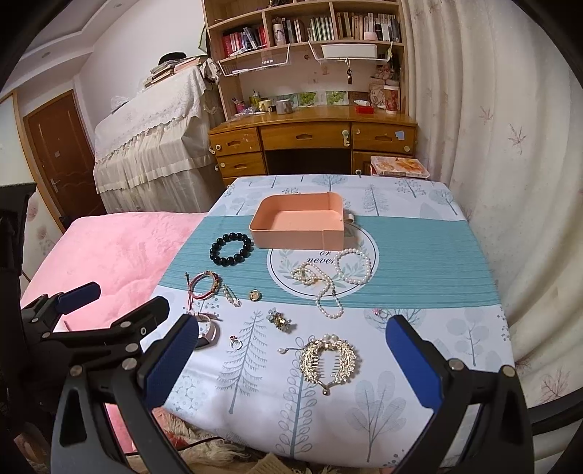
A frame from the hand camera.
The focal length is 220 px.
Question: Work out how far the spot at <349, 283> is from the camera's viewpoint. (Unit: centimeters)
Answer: about 34.9 cm

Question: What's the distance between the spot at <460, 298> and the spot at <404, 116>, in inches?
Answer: about 43.9 in

